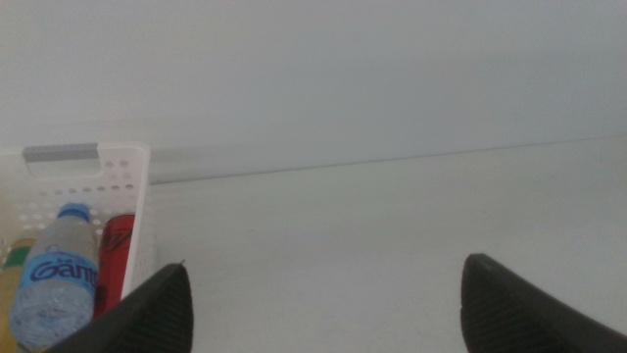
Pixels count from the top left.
the grey handle bar at pixel (62, 154) side-to-side offset = 27 cm left
depth reading for the grey handle bar at pixel (62, 154) = 46 cm
